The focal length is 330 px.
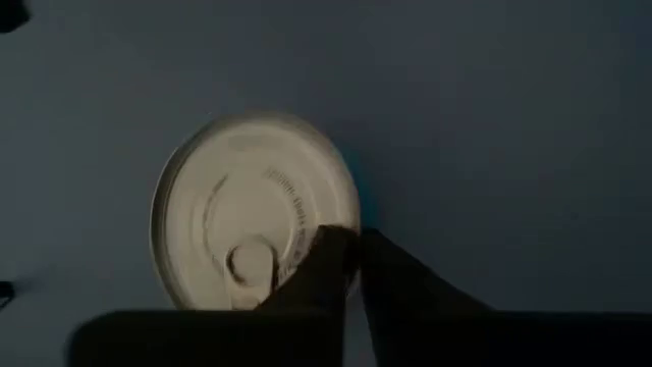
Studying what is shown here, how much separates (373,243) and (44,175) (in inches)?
8.51

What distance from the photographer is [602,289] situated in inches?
4.16

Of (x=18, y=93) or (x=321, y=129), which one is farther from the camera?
(x=18, y=93)

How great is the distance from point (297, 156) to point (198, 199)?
0.131ft

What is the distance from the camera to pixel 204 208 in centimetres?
11.7

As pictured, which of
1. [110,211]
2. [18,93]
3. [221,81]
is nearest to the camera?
[221,81]

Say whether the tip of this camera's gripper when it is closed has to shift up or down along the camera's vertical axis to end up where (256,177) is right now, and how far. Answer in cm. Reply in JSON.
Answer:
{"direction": "up", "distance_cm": 2.2}

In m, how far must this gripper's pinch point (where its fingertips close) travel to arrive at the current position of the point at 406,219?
0.027

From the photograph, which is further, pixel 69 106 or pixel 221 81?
pixel 69 106

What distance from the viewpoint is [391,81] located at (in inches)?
5.17

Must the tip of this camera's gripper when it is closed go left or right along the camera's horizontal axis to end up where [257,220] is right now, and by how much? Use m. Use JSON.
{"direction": "left", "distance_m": 0.034}

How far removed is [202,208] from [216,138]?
25 mm

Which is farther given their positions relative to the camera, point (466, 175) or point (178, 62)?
point (178, 62)

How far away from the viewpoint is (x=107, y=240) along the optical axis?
17.9cm

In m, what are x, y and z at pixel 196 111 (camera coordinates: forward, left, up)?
(0.163, 0.065, 0.037)

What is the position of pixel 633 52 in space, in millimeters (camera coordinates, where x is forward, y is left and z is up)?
(106, -99, 43)

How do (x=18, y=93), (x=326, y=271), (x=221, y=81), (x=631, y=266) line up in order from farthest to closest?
(x=18, y=93) > (x=221, y=81) > (x=631, y=266) > (x=326, y=271)

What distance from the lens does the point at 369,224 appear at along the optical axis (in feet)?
0.433

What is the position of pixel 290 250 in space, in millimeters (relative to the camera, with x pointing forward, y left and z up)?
(109, 12, -21)

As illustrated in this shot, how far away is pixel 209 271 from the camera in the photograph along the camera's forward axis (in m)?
0.116

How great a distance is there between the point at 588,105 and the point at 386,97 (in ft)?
0.223

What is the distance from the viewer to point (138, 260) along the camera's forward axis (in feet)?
0.563

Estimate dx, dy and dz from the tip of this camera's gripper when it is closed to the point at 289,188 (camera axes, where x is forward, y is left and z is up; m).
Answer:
(0.001, 0.023, 0.018)

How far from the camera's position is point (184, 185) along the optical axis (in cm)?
11.9

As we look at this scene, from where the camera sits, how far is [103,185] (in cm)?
18.2

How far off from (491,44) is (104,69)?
199mm
